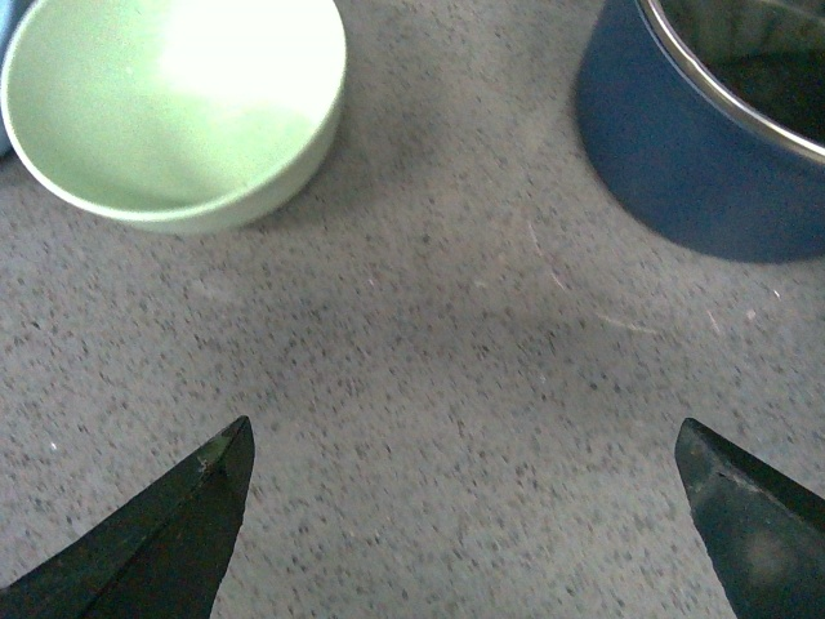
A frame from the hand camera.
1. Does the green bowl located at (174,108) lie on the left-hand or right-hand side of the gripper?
The answer is left.
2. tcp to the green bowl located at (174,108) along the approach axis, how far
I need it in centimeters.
19.8 centimeters more.
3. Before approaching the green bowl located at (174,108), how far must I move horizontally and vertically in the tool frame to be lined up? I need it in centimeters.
The gripper should go 12.9 centimeters to the left and 3.2 centimeters up.
